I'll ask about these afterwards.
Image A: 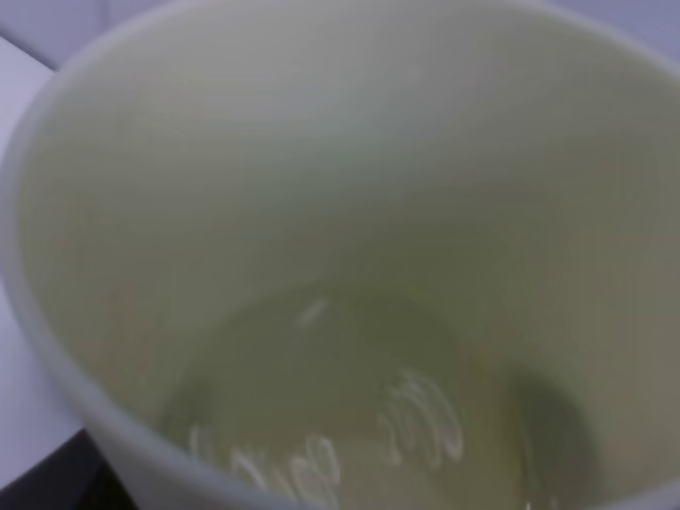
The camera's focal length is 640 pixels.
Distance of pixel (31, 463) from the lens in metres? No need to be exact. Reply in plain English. The camera is 0.08 metres from pixel (31, 463).
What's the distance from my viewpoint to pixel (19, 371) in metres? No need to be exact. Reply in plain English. The depth is 0.29 metres.
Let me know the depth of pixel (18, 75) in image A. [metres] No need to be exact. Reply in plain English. It's roughly 0.41 metres from the lens.
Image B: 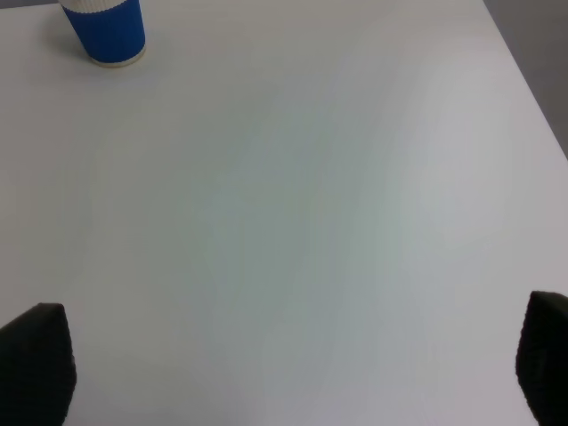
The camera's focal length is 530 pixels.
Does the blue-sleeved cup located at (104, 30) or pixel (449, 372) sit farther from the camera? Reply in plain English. I think the blue-sleeved cup located at (104, 30).
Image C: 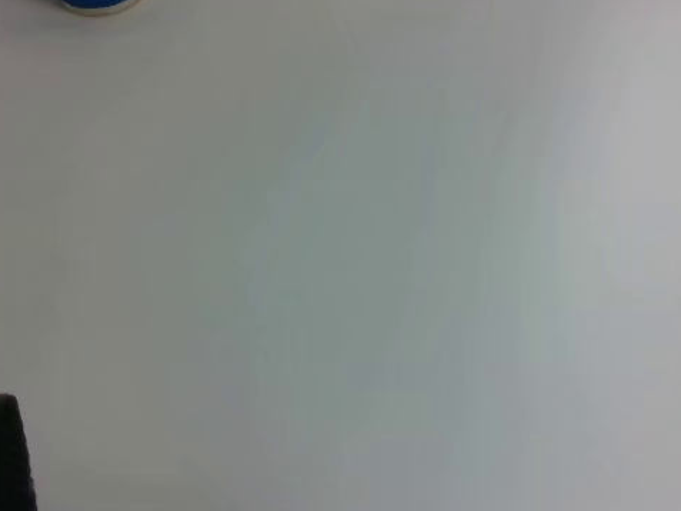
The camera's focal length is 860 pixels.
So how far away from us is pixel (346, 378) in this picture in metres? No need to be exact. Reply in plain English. Its depth is about 0.35 metres.
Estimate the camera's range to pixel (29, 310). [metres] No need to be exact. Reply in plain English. It's 0.39 metres away.
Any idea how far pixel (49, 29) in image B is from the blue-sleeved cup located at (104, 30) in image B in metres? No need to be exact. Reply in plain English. Approximately 0.12 metres.
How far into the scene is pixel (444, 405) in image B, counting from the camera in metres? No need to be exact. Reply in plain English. It's roughly 0.31 metres from the lens.
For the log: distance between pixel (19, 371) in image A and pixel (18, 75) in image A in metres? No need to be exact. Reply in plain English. Straight line: 0.21 metres.
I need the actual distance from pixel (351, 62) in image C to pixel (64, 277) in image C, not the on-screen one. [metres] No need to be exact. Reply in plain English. ~0.19 metres
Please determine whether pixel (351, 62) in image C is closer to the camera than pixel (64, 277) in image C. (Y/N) N
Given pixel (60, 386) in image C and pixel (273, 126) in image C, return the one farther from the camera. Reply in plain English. Pixel (273, 126) in image C, by depth.
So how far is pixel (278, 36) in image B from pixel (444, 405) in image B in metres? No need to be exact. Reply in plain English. It's about 0.38 metres.
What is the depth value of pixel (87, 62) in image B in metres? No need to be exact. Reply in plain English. About 0.52 metres from the camera.
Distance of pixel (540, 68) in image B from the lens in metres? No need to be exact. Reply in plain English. Close to 0.52 metres.
